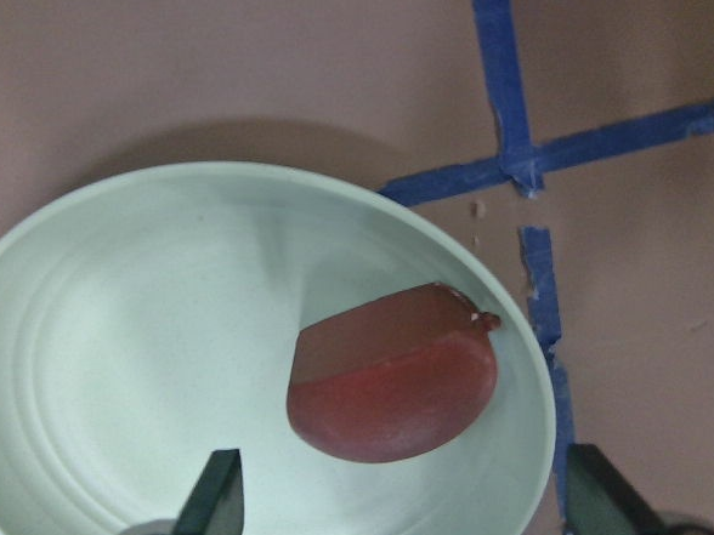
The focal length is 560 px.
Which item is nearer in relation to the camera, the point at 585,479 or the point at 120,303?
the point at 585,479

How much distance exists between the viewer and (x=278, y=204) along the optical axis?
16.5 cm

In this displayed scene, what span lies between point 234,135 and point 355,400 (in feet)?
0.28

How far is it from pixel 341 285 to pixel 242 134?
0.06 metres

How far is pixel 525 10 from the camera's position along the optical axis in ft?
0.50

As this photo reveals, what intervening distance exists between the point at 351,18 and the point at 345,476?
0.532 feet

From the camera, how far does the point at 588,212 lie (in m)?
0.18

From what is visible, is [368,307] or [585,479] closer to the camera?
[585,479]

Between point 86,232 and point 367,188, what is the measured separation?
83 millimetres

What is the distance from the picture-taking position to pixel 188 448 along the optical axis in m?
0.21

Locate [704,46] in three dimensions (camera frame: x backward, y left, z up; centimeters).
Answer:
(-15.5, -9.6, 6.1)

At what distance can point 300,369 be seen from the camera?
17.0 centimetres

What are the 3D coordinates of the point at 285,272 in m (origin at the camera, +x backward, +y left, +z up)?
(-0.180, 0.023, -0.002)

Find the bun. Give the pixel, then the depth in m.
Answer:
(390, 390), 0.152 m

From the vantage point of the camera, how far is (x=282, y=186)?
155 millimetres

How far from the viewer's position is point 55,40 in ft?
0.51

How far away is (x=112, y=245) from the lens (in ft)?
0.56

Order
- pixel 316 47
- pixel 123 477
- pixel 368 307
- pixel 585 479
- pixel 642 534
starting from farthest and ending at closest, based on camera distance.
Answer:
pixel 123 477 → pixel 368 307 → pixel 316 47 → pixel 585 479 → pixel 642 534
